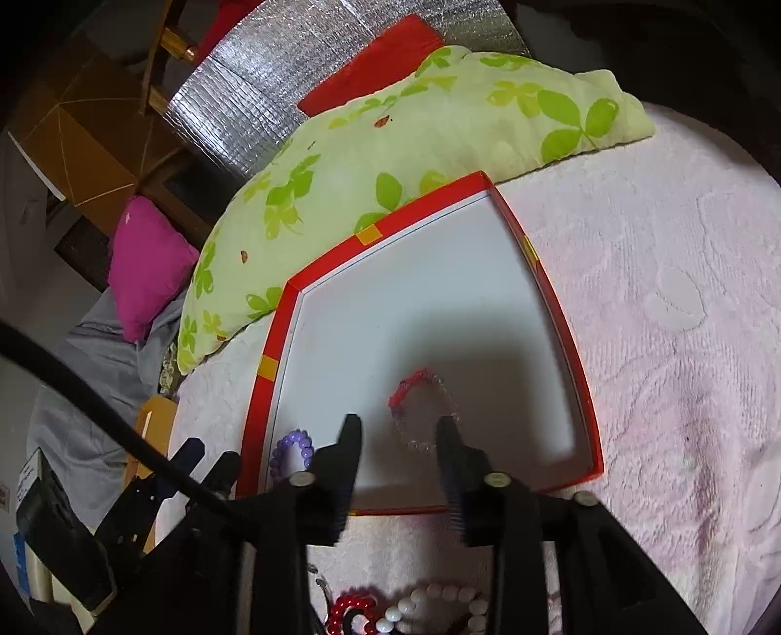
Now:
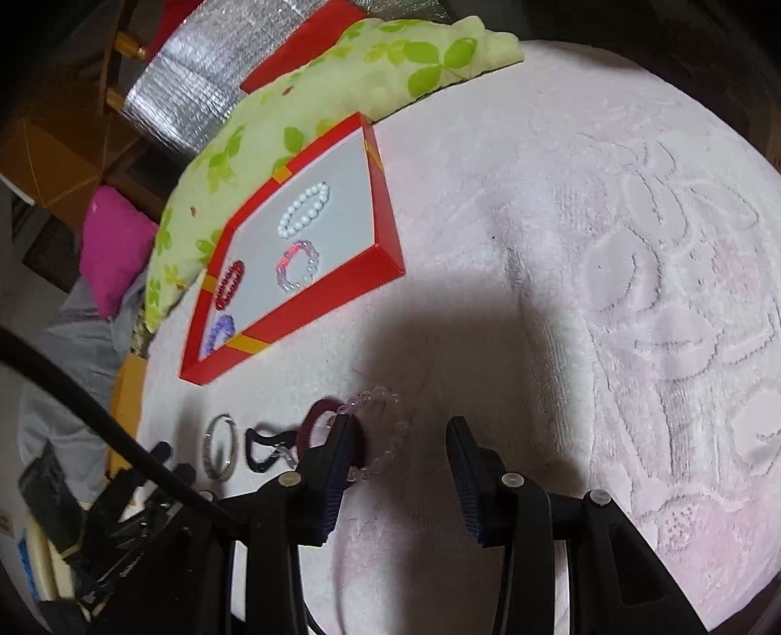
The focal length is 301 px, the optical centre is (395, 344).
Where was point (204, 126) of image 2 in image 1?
[254, 144]
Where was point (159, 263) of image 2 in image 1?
[197, 305]
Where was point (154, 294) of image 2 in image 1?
[189, 336]
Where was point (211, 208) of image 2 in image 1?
[267, 257]
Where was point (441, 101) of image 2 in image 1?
[580, 178]
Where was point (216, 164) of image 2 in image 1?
[277, 201]
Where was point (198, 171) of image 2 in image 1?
[252, 205]
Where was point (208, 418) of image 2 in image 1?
hidden
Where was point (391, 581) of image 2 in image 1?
out of view
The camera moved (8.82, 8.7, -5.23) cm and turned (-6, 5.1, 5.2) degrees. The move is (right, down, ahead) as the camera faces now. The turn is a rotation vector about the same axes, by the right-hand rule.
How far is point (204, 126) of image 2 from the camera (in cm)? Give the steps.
In image 1: (254, 144)
Lens distortion: too large to triangulate
Estimated depth ≈ 65.7 cm
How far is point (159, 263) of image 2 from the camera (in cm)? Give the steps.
In image 1: (197, 305)
Lens distortion: too large to triangulate
Estimated depth ≈ 46.1 cm
